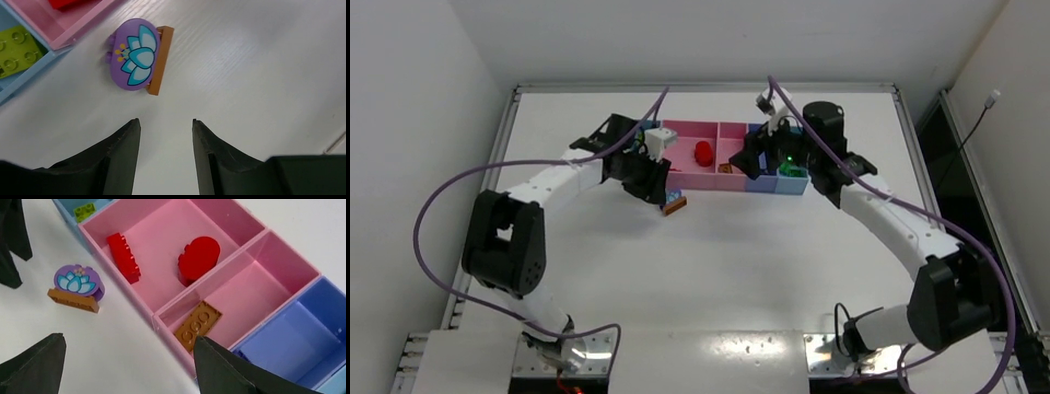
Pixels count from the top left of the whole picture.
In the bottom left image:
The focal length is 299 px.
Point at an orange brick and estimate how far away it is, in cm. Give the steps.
Position in the image: (197, 323)
Opposite edges: (186, 317), (206, 333)
Apparent span = √((206 - 186)² + (333 - 317)²) = 26 px
True span ≈ 3.0 cm
Distance = focal length · true span / apparent span = 299 · 3.0 / 26 = 34.5 cm
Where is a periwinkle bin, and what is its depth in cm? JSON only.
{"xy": [300, 335], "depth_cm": 35.2}
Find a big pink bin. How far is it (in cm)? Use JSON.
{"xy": [165, 221], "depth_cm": 43.0}
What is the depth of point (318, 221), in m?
0.403
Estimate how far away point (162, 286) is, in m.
0.396
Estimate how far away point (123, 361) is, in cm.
37.0
